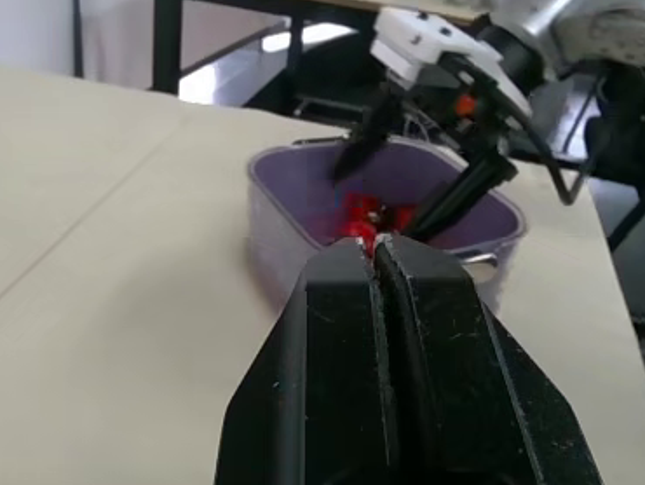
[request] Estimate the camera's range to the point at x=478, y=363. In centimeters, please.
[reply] about 6.6 centimeters
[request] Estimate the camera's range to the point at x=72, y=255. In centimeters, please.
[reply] about 45.1 centimeters
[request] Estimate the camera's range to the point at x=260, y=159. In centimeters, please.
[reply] about 41.7 centimeters
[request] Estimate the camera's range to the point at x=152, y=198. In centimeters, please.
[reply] about 52.2 centimeters
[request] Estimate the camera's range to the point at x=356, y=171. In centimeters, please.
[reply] about 47.0 centimeters
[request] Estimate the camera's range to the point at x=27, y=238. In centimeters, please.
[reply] about 45.9 centimeters
